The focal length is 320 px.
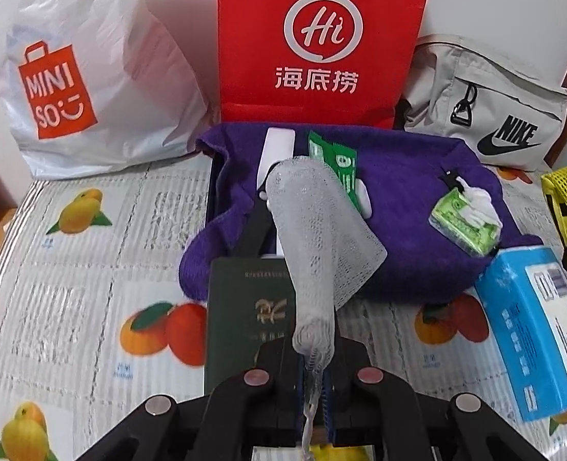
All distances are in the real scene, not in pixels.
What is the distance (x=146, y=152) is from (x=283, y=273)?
0.22 metres

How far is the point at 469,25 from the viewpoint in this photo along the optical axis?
37.8 cm

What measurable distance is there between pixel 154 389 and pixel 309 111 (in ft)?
1.11

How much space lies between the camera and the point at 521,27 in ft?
1.20

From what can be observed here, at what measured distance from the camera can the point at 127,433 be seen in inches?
2.21

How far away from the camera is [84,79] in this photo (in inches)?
8.57

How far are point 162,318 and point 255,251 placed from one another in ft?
0.31

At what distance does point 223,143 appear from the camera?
32.9 centimetres

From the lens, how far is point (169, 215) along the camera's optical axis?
305mm

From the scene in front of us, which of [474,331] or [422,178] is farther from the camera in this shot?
[422,178]

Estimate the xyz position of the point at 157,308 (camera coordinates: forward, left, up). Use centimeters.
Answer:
(23.9, 10.5, -6.3)

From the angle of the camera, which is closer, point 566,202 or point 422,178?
point 566,202

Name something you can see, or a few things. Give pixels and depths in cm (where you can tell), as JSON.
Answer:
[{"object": "purple towel", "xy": [407, 207], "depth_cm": 33.4}, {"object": "green packet", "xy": [340, 166]}, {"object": "white mesh cloth", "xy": [315, 233]}, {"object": "dark green box", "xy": [248, 315], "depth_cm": 17.9}, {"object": "blue box", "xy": [545, 330], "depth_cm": 17.9}, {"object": "red paper bag", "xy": [325, 22], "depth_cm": 28.0}]

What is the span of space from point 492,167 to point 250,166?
1.262 ft

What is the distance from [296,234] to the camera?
0.11 m

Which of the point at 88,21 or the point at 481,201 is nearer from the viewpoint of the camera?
the point at 88,21

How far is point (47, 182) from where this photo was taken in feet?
1.07

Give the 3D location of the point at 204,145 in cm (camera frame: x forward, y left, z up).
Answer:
(32.4, 8.6, 9.1)
